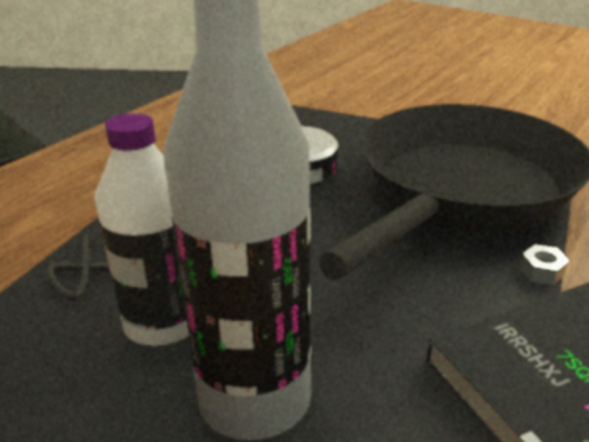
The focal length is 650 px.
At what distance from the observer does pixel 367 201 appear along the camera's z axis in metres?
0.66

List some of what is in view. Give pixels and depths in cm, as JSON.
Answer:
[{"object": "nut", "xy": [544, 265], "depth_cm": 53.2}, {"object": "bottle", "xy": [238, 193], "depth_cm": 31.4}, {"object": "pan", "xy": [464, 170], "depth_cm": 70.9}]

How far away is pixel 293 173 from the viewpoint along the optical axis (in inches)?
12.74

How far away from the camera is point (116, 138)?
415 millimetres

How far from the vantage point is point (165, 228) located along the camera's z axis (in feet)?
1.44

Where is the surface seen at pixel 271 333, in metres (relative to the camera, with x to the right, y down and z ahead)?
(-0.013, 0.063, 0.365)

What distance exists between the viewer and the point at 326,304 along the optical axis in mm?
521

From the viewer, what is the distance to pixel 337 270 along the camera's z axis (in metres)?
0.45

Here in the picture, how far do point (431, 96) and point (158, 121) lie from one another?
0.38 m

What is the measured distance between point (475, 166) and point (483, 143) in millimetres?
57

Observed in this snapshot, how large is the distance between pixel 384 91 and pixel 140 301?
1.893 ft

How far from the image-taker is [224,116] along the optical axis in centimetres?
30.5

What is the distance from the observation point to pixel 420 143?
2.485 ft

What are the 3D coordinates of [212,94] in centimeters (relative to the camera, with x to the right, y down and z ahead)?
(-3.8, -5.9, 30.5)

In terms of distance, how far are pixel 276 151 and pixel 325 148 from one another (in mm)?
379
